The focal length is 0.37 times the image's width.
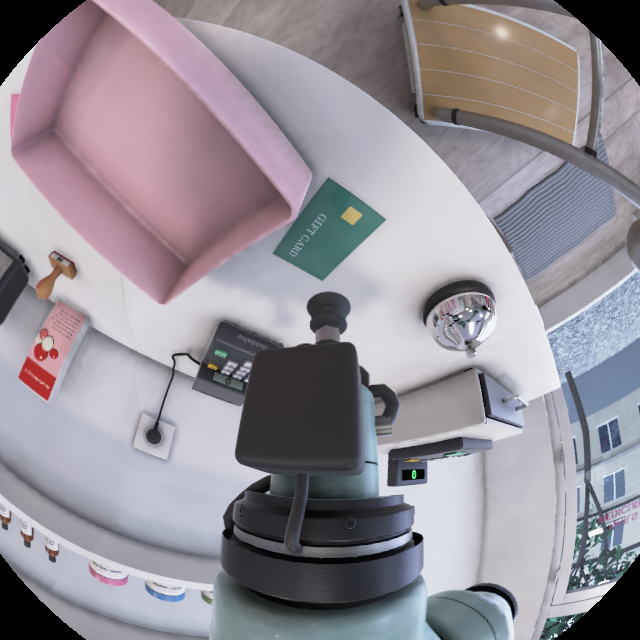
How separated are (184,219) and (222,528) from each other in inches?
24.15

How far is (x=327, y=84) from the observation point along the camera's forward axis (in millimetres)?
92

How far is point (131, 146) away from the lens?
111mm

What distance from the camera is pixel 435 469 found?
2.777ft

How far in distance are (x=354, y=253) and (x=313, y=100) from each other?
12.6 centimetres

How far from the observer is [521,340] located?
266mm

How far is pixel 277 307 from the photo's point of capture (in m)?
0.265

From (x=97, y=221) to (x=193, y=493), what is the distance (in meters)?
0.547

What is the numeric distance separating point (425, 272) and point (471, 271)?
0.156 ft

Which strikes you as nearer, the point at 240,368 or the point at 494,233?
the point at 494,233

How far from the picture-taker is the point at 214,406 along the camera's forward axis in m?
0.521

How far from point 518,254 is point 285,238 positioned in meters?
1.460

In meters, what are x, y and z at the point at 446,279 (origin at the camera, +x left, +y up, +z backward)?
(-0.121, 0.039, -0.204)

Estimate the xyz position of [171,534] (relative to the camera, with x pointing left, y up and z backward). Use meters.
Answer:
(0.326, -0.471, -0.297)

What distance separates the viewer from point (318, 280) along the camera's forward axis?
226 millimetres

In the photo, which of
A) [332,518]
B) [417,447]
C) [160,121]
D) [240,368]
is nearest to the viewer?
[332,518]

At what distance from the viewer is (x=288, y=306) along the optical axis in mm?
262

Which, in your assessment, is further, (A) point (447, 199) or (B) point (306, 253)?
(B) point (306, 253)

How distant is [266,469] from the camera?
51 mm

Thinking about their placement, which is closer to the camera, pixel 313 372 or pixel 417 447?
pixel 313 372

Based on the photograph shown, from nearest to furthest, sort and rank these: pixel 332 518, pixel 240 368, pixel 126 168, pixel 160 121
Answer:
1. pixel 332 518
2. pixel 160 121
3. pixel 126 168
4. pixel 240 368

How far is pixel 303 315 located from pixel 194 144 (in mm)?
205

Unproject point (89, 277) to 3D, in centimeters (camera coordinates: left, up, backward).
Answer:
(36.4, 6.7, -24.8)
